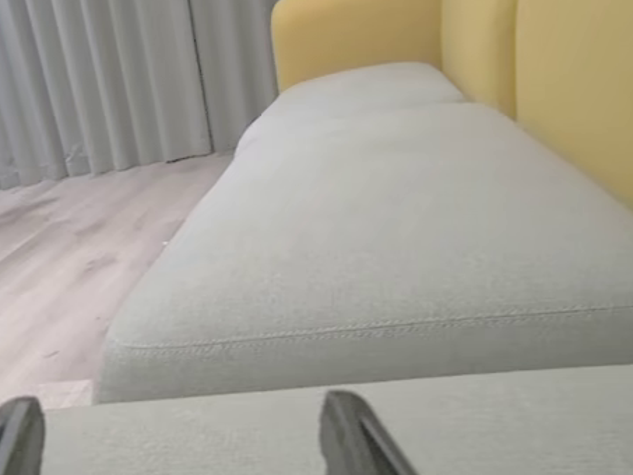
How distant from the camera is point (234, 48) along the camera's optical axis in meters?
3.733

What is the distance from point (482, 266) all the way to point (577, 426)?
310mm

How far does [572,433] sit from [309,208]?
1.834ft

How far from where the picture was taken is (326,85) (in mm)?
2400

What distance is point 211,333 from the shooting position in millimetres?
632

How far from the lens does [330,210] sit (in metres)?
0.864

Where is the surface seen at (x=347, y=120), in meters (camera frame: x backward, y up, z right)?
(-1.515, 0.233, 0.055)

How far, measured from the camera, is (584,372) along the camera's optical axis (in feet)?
1.430

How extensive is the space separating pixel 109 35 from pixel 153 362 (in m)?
3.412

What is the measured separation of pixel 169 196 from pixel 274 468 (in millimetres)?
2680

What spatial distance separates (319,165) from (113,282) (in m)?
1.010

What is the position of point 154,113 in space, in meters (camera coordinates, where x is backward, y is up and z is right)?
(-3.815, 0.672, -0.881)

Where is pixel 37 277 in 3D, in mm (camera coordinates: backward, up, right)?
(-2092, -113, -882)

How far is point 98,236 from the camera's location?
2.445 meters

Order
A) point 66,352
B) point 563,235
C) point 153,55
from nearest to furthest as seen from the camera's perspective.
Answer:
point 563,235
point 66,352
point 153,55

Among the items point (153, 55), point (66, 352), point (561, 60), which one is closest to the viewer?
point (561, 60)

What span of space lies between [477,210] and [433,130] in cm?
50.8

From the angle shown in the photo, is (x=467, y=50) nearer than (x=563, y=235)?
No

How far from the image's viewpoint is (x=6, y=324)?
1689 mm

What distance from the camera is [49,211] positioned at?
3.047 meters

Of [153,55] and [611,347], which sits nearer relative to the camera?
[611,347]

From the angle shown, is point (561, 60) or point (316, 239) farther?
point (561, 60)

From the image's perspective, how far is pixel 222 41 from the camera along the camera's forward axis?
3717 mm
